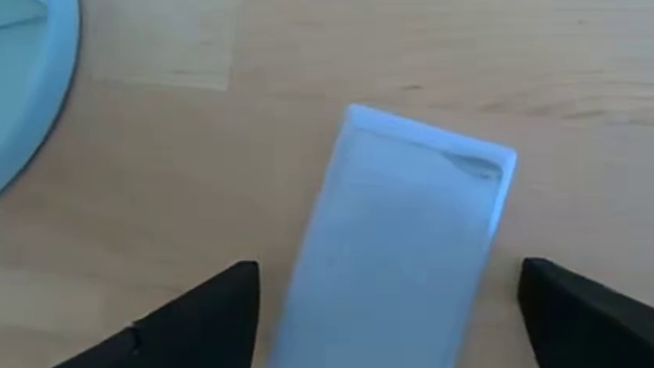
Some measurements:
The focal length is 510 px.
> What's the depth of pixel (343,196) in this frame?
10.9 centimeters
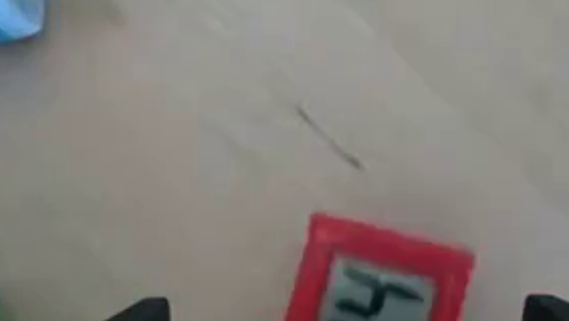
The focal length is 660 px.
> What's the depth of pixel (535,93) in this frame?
15.4 centimeters
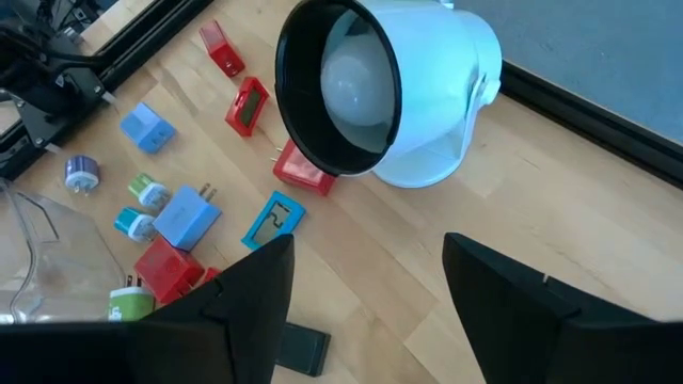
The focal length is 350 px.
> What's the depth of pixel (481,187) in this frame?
31.6 centimeters
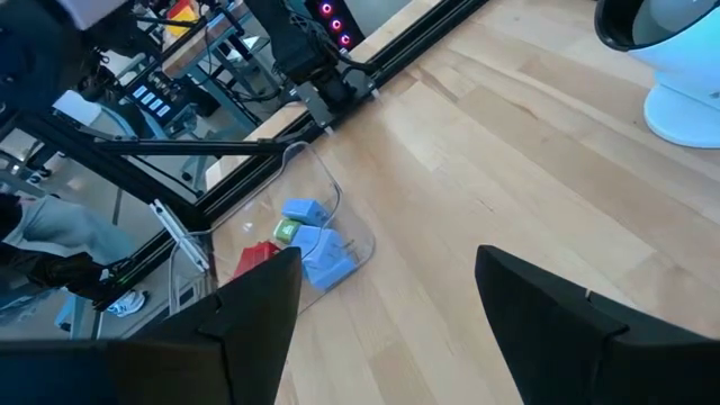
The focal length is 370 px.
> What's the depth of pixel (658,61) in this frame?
27.5 centimeters
